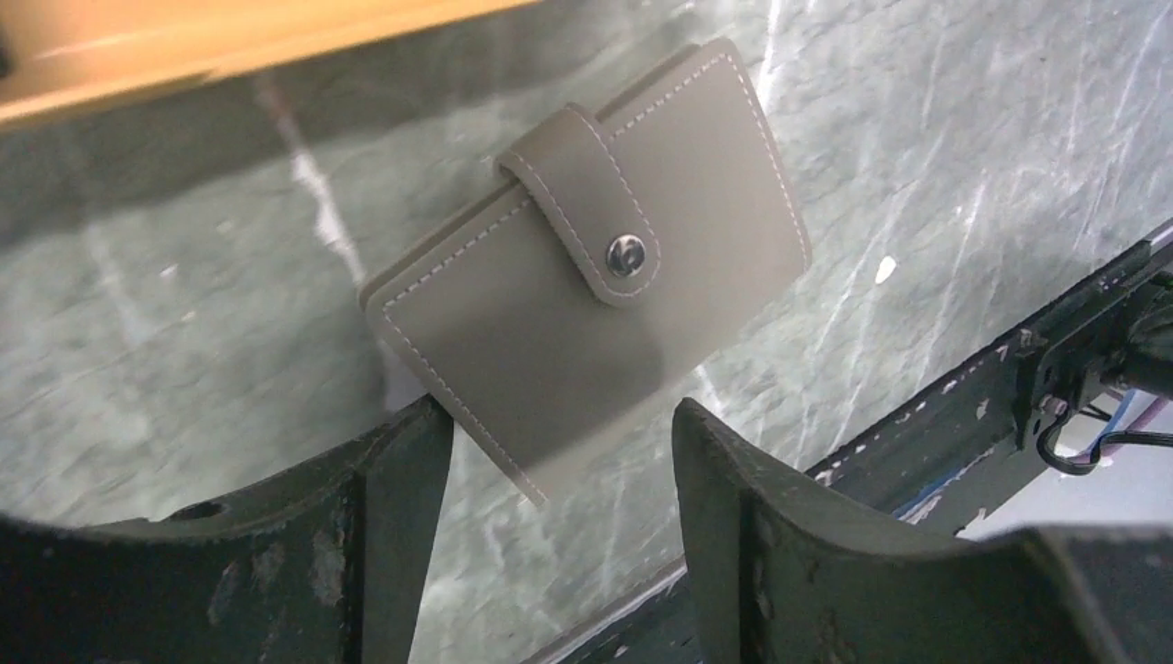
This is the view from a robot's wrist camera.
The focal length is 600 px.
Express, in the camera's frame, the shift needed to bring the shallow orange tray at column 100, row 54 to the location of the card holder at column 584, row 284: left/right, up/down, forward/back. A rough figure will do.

Right by 0.08 m / down by 0.03 m / forward by 0.04 m

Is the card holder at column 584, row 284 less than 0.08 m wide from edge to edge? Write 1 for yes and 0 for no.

0

